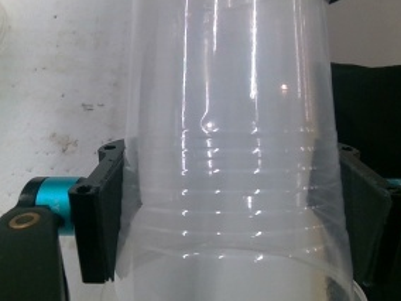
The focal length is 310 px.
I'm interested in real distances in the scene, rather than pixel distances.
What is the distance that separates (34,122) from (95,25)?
9.0 centimetres

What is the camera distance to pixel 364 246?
0.079 meters

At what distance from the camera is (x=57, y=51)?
0.236 metres

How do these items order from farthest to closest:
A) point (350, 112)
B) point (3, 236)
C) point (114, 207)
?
point (350, 112) → point (114, 207) → point (3, 236)

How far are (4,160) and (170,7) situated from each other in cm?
18.7

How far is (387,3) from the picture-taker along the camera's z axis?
36.24 inches

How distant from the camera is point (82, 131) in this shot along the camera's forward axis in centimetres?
22.0

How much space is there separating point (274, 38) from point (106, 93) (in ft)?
0.569

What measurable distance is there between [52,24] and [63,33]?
0.012m

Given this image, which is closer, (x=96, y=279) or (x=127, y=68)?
(x=96, y=279)

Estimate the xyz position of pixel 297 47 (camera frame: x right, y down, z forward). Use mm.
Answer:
(26, -28, 84)

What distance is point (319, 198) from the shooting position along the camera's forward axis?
8.1 centimetres

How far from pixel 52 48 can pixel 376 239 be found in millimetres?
247

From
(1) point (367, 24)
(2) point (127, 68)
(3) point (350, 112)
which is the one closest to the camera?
(2) point (127, 68)

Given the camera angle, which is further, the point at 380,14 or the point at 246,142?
the point at 380,14

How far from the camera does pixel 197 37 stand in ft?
0.264

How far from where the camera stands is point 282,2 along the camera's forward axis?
0.083 meters

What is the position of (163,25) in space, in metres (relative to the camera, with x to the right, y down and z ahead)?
(-0.010, -0.033, 0.083)

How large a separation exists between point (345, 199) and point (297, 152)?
21 millimetres

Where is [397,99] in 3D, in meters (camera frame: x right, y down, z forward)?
(0.206, -0.053, 0.321)

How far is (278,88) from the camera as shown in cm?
8.0

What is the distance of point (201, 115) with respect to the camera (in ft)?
0.255

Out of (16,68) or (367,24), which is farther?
(367,24)
